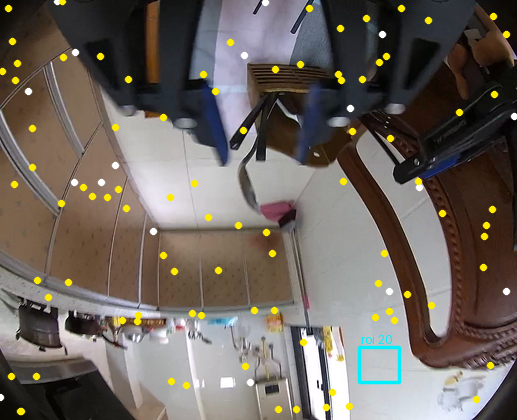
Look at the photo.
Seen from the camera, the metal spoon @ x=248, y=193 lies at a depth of 224 mm.
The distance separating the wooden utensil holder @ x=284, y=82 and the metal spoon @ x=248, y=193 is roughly 167 mm.
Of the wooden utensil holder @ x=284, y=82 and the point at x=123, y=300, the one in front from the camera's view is the wooden utensil holder @ x=284, y=82.
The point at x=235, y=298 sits 1532 mm from the camera.
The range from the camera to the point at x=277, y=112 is 276 mm.
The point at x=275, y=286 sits 1658 mm from the camera.
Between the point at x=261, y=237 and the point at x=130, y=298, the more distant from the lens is the point at x=261, y=237.
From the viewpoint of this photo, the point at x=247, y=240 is 1844 mm away.
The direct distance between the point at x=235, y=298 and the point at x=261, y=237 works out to 627 mm.
